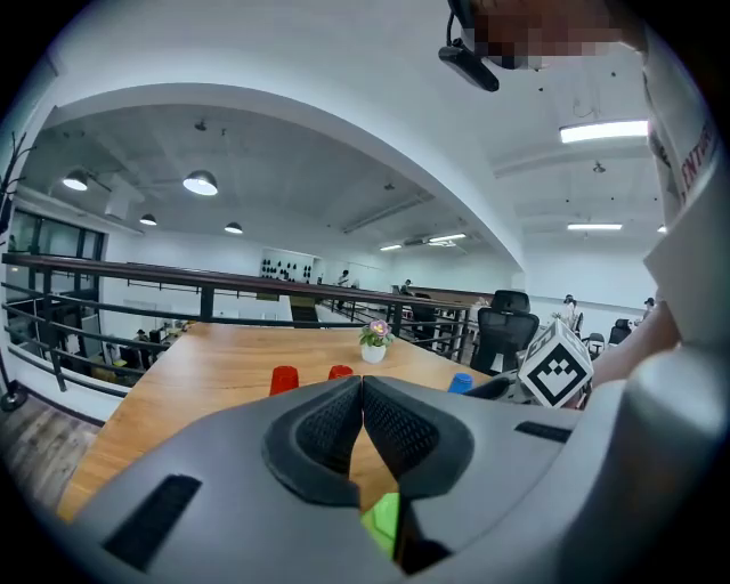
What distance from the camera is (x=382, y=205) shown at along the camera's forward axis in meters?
4.363

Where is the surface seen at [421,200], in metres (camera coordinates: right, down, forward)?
(1.380, -2.170, 3.612)

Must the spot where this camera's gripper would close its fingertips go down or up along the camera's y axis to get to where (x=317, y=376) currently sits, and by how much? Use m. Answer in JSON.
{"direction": "down", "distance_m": 0.169}

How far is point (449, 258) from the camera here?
529.3 cm

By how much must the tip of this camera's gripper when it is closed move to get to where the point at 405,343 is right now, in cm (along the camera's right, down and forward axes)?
(21.3, 20.6, 73.7)

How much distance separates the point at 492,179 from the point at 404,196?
2004 mm

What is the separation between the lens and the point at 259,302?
16.457ft

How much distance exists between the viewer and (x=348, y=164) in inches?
114.74

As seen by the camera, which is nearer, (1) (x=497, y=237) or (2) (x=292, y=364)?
(2) (x=292, y=364)

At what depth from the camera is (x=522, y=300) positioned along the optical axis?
3.564 ft

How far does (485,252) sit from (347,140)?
17.131 ft

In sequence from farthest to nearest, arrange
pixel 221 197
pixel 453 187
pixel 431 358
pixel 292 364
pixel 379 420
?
pixel 221 197, pixel 453 187, pixel 431 358, pixel 292 364, pixel 379 420

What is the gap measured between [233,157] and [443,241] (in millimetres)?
5761

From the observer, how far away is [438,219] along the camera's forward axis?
14.611 feet

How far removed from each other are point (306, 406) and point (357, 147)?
61.84 inches

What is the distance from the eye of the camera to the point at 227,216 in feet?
14.127

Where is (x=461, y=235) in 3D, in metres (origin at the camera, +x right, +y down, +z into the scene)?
(2.737, -1.595, 4.245)

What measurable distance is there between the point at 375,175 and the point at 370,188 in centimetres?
53.3

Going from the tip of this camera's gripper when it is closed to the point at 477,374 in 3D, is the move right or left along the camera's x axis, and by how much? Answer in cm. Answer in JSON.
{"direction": "right", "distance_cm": 43.4}

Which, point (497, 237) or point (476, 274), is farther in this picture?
point (476, 274)

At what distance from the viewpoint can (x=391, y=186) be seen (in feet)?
8.705

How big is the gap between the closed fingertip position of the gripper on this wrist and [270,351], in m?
0.522

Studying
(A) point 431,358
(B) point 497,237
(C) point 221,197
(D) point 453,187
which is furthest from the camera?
(C) point 221,197

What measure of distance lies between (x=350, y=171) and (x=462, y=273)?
4303 millimetres

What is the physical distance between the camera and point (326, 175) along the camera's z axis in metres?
3.282

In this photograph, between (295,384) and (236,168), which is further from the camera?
(236,168)

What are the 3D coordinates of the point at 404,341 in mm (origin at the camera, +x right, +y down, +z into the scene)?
(227, 261, 894)
